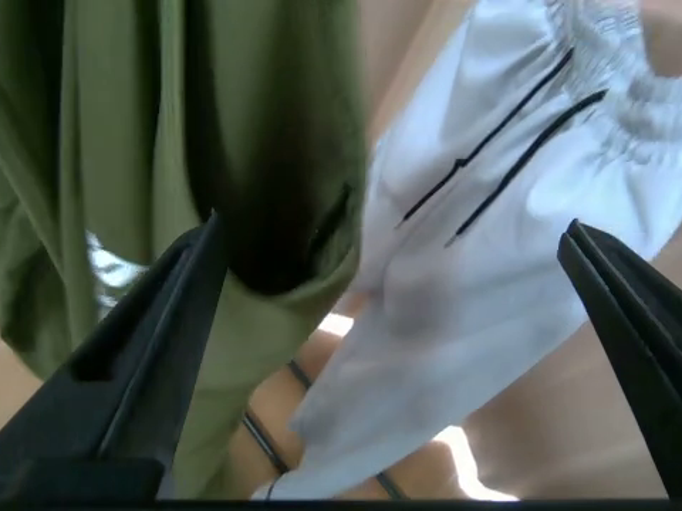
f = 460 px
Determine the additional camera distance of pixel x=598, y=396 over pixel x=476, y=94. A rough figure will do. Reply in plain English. Along the optical axis, pixel x=598, y=396 lies beyond pixel x=476, y=94 by 0.33 m.
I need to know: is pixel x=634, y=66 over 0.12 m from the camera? yes
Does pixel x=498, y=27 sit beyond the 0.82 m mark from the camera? no
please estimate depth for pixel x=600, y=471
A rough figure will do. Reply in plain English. The depth of pixel x=600, y=471 is 0.83 m.
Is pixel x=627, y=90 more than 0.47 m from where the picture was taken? no
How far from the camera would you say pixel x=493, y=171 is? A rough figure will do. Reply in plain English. Pixel x=493, y=171 appears at a camera distance of 0.36 m.
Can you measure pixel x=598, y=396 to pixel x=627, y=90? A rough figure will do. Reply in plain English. From pixel x=598, y=396 to pixel x=627, y=90 it is 0.66 m.
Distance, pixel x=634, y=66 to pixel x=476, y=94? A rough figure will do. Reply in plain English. The estimated distance from pixel x=476, y=94 to pixel x=634, y=66 is 0.17 m.
